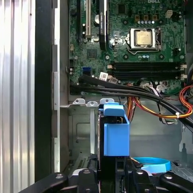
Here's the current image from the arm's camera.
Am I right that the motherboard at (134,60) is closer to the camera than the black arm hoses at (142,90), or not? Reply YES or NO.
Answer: NO.
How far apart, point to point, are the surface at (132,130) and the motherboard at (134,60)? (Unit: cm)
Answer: 15 cm.
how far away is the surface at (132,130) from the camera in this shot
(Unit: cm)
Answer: 34 cm.
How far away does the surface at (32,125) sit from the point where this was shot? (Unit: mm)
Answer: 355 mm.
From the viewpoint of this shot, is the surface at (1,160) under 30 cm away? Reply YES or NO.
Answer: NO.
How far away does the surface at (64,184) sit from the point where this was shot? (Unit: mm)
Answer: 98 mm.
